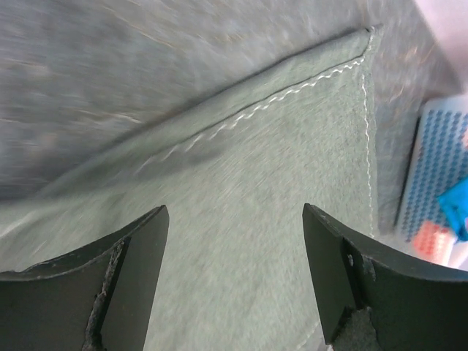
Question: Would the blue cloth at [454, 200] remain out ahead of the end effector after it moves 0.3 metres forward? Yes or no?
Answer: no

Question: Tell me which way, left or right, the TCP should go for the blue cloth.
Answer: right

